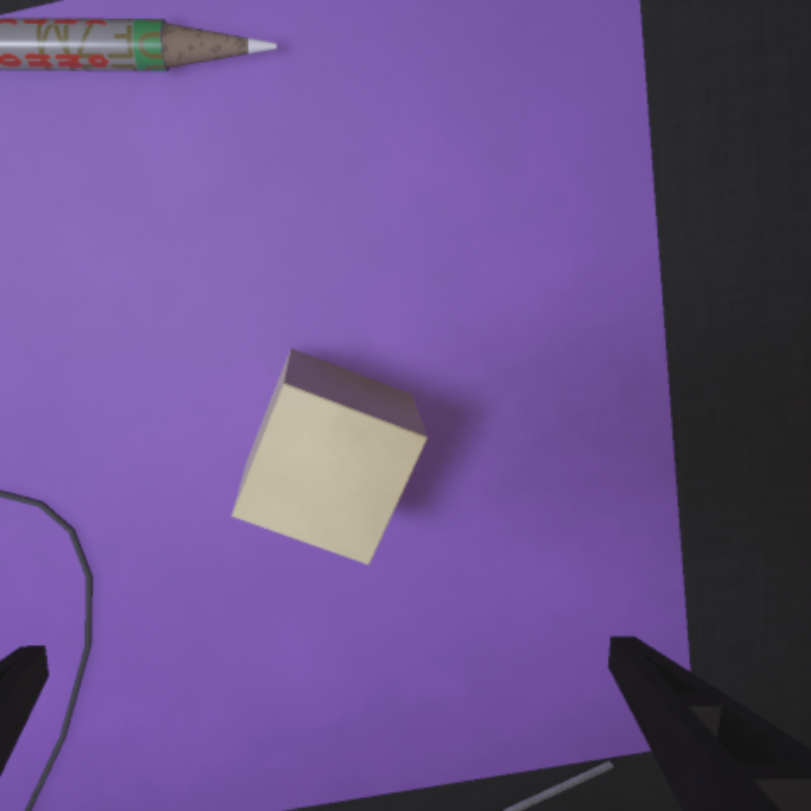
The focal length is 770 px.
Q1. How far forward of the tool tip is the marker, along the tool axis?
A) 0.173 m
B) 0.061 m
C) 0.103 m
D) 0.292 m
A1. A

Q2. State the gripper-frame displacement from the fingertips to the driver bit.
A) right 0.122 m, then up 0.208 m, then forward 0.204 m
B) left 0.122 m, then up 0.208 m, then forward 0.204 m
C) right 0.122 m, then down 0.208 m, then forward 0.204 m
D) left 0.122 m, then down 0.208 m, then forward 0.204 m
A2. C

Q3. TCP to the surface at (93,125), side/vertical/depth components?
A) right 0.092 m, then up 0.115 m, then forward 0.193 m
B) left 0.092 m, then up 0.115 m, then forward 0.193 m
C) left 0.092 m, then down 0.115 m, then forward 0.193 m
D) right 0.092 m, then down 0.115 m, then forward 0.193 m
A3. B

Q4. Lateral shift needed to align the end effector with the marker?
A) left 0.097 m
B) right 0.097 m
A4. A

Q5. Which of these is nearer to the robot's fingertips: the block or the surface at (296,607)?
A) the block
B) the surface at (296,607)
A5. A

